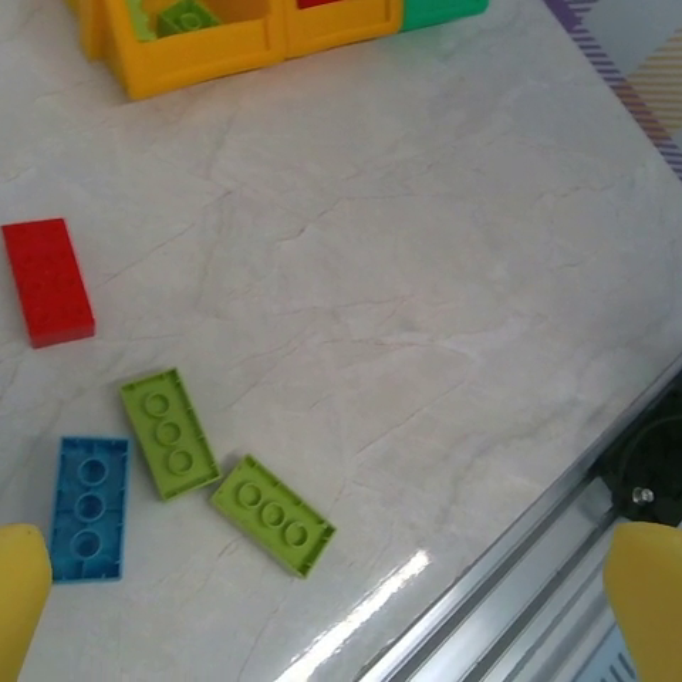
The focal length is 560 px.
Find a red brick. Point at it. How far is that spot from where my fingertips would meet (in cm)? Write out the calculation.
Where the fingertips would meet: at (326, 554), depth ≈ 9.3 cm
Red brick: at (47, 280), depth ≈ 28.2 cm
Ahead = object depth − fingertip depth = 28.2 − 9.3 = 18.9 cm
Right of the fingertips ≈ -14.0 cm
Down from the fingertips ≈ -6.7 cm
Straight-line distance = √(ahead² + right² + down²) = √(18.9² + (-14.0)² + (-6.7)²) = 24.5 cm
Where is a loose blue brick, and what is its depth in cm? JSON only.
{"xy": [91, 506], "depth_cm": 25.1}
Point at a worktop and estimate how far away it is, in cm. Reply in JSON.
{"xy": [444, 283], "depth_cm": 40.8}
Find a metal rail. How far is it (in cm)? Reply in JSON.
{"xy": [564, 529], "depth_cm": 37.0}
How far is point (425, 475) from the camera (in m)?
0.345
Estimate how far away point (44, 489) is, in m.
0.265
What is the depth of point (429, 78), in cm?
48.9
